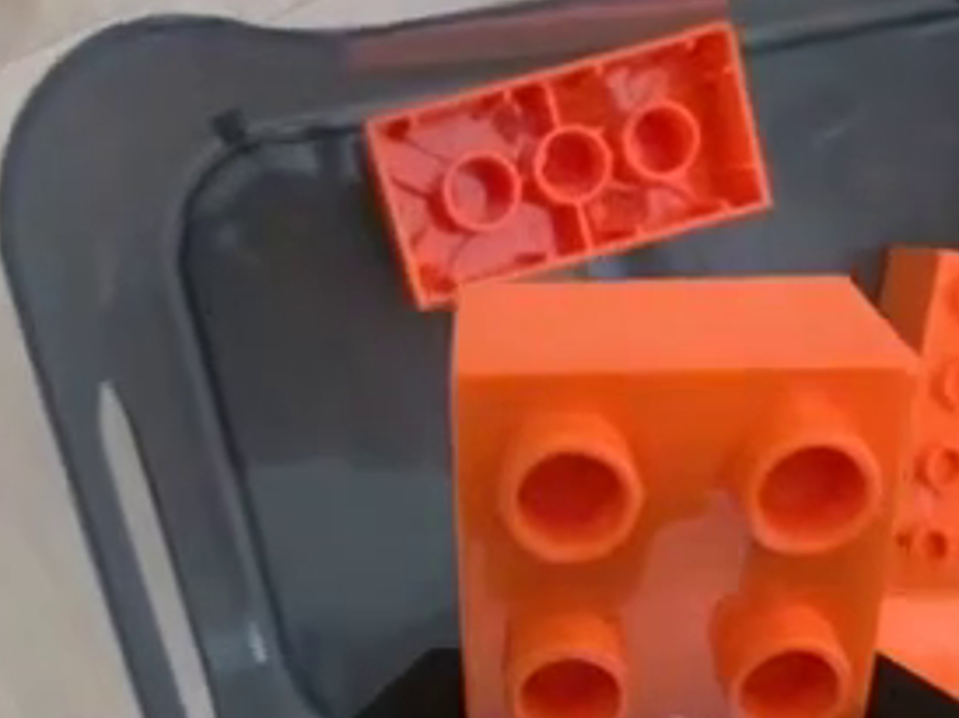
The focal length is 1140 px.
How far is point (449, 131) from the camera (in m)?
0.181
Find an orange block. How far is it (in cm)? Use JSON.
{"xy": [680, 408], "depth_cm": 7.5}
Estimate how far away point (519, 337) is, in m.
0.080
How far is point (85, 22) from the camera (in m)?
0.194
